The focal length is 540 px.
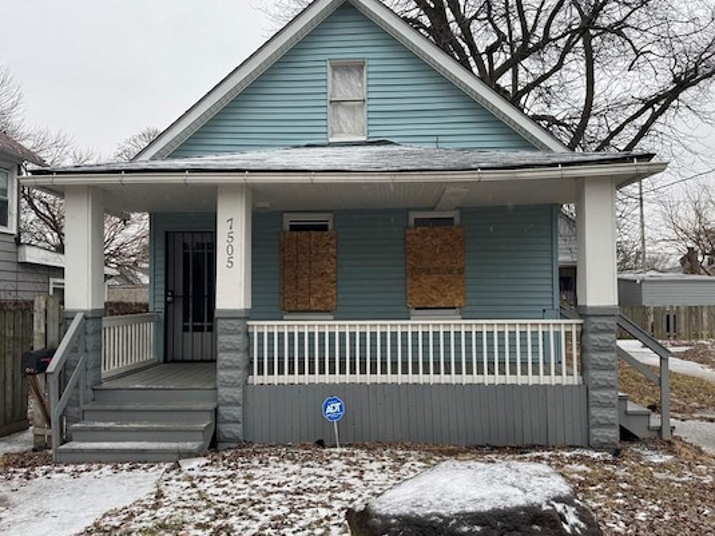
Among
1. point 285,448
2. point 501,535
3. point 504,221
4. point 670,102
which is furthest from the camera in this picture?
point 670,102

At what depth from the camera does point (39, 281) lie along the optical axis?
11.7 metres

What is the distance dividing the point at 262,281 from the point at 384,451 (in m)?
3.60

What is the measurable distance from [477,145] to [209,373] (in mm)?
5204

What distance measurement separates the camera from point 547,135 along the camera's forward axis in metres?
8.05

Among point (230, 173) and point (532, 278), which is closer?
point (230, 173)

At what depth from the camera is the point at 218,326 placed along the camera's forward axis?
5.79 m

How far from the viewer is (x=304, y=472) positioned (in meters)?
4.82

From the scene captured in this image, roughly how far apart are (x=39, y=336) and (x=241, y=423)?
241 centimetres

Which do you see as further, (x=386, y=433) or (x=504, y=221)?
(x=504, y=221)

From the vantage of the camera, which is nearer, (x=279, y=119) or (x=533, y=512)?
(x=533, y=512)

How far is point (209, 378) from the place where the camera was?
6675mm

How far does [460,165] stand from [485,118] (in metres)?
2.88

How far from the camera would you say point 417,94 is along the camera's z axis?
851 cm

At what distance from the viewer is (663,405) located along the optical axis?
588 centimetres

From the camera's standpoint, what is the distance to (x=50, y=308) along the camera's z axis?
19.4 ft

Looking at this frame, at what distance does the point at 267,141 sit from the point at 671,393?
7.94m

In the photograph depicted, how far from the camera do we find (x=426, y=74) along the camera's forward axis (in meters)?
8.48

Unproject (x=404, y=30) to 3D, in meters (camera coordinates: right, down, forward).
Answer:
(0.71, -3.62, 8.31)

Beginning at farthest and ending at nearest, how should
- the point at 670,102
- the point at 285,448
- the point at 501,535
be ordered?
1. the point at 670,102
2. the point at 285,448
3. the point at 501,535

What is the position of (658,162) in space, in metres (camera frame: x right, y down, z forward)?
(2.90, -1.02, 5.23)

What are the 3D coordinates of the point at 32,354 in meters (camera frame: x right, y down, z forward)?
(-3.36, 0.90, 5.52)

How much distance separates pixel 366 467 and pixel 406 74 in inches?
240
